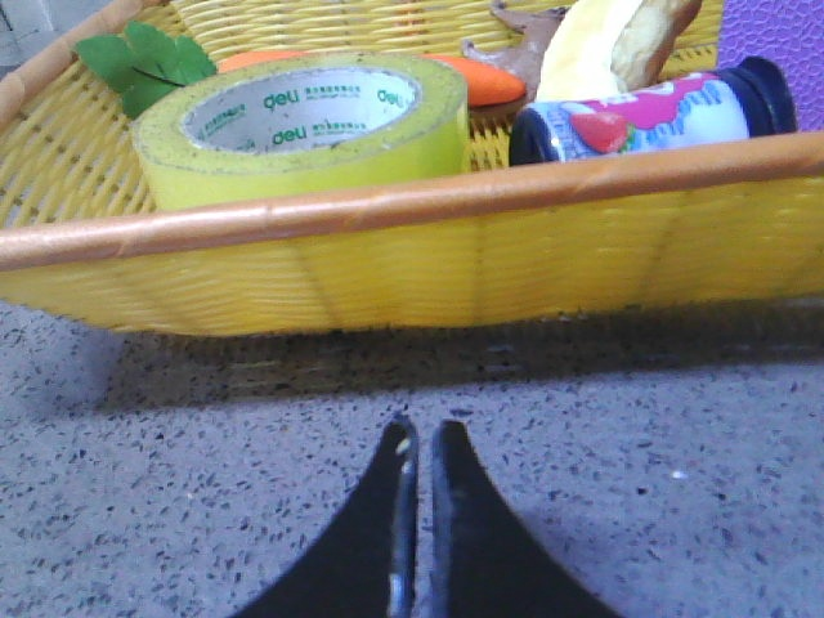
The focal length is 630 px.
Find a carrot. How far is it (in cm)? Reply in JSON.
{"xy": [493, 86], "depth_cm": 29.6}
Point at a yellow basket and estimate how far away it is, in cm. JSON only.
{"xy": [487, 245], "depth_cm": 14.6}
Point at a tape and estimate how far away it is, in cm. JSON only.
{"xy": [332, 121], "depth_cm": 25.6}
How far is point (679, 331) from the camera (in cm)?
19.1
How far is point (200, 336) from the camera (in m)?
0.210
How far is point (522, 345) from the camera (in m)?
0.193
